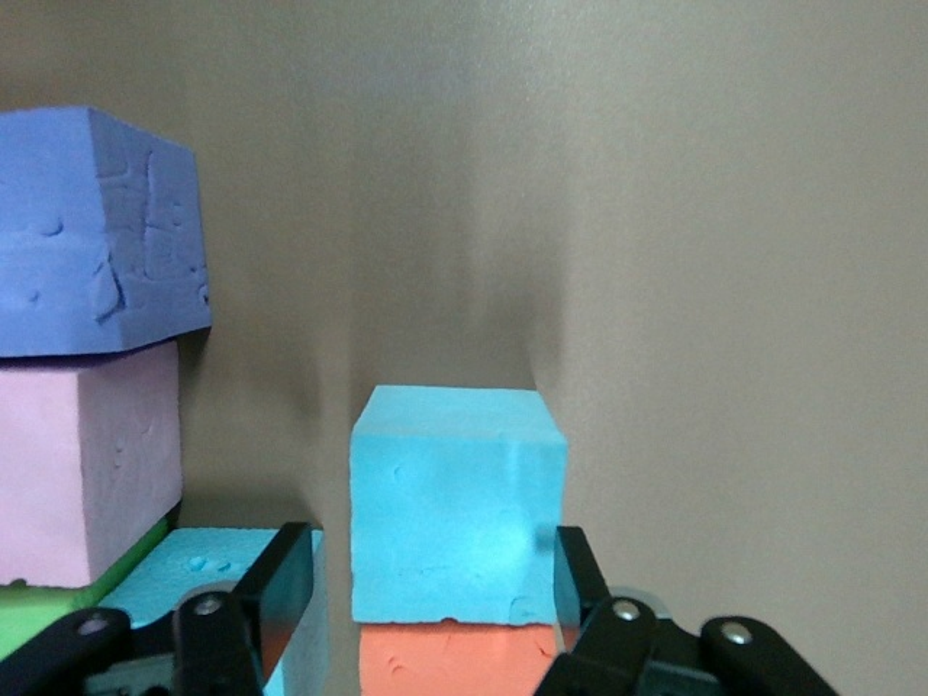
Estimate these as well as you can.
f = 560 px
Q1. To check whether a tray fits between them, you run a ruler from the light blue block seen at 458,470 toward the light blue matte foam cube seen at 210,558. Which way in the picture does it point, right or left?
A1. left

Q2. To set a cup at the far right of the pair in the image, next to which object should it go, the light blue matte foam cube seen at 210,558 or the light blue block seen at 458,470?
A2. the light blue block

